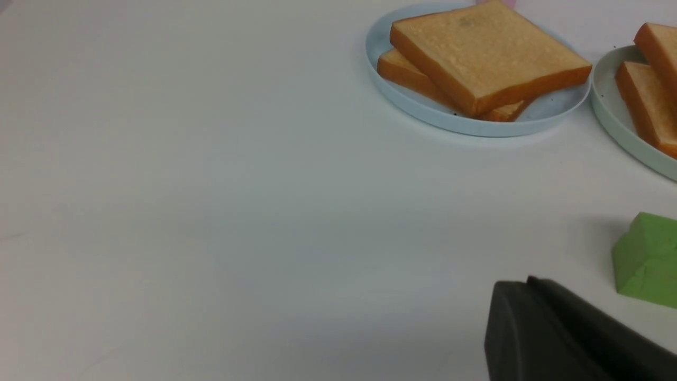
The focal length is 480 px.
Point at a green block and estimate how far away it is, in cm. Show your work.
Position in the image: (648, 259)
Edge pixels: (644, 212), (644, 300)
Apparent span = 300 - 212 = 88 px
Physical span: about 4.9 cm
Distance from the camera = focal length * physical span / apparent span = 480 * 4.9 / 88 = 26.7 cm
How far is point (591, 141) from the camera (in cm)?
36.9
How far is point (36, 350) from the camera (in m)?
0.225
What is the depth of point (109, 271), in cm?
25.7
